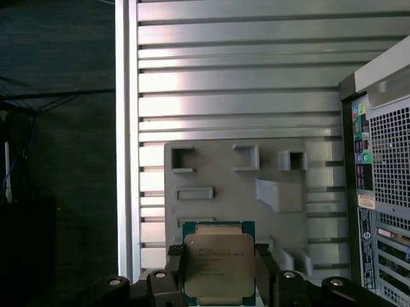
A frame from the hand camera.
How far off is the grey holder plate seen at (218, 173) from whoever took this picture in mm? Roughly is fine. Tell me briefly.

Looks like 394 mm.

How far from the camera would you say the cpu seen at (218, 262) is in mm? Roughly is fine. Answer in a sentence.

It's roughly 152 mm from the lens.

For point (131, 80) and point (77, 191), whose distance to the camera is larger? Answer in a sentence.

Point (77, 191), it's more distant.

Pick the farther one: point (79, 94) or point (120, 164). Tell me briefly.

Point (79, 94), I'd say.

